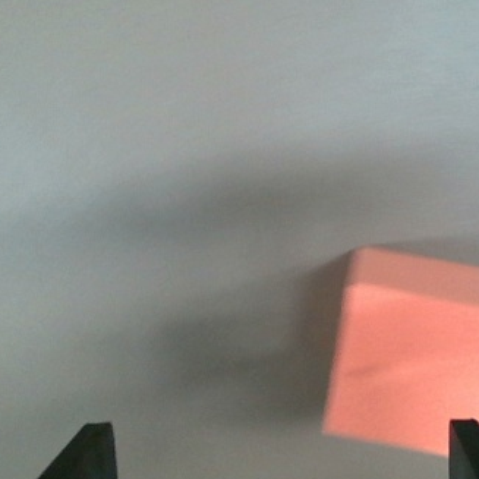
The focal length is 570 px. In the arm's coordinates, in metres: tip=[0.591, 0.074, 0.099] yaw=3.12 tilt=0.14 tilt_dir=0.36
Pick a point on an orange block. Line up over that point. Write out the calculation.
Orange block: at (429, 325)
Spot straight below the gripper: (324, 312)
Error right in the image ~ 0.045 m
Error up in the image ~ 0.016 m (as if seen from straight overhead; perspective puts the point's pixel below the landing spot)
Image right, in the arm's axes = (cos(yaw), sin(yaw)) = (cos(3.12), sin(3.12)) = (-1.000, 0.022)
Image up, in the arm's axes = (-sin(yaw), cos(yaw)) = (-0.022, -1.000)
Move = error right * image right + error up * image up = 0.045 * (-1.000, 0.022) + 0.016 * (-0.022, -1.000) = (-0.045, -0.015) m
Goal = tip + move = (0.591, 0.074) + (-0.045, -0.015) = (0.546, 0.059) m
Distance to move = sqrt((-0.045)**2 + (-0.015)**2) = 0.047 m
Lined up to begin with (within 0.02 m)? 0.047 >= 0.02, so no
